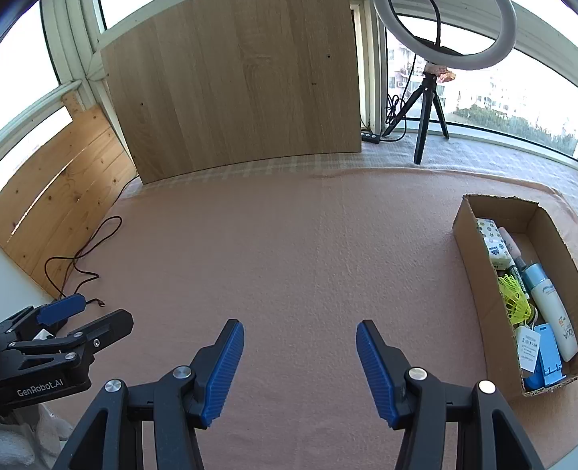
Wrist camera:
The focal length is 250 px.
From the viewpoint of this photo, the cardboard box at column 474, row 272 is 23.5 centimetres away.
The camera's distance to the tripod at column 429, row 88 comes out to 38.2 centimetres.
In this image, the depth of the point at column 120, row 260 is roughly 39.5 centimetres.
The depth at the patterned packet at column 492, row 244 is 23.6 centimetres.
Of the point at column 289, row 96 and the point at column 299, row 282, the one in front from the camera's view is the point at column 299, row 282.
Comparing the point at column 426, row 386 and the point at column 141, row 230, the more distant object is the point at column 141, row 230.
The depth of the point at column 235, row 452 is 17.1 centimetres.
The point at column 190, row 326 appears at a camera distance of 28.1 centimetres.
